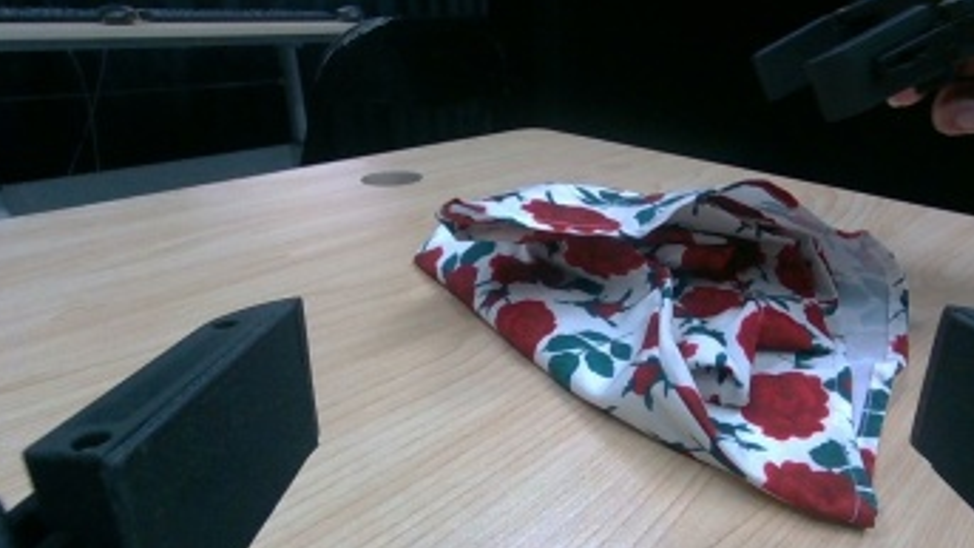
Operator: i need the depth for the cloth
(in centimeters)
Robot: Measured from the camera, the cloth is 21 centimeters away.
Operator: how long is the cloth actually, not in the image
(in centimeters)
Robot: Based on the photo, the length of the cloth is estimated at 17 centimeters.
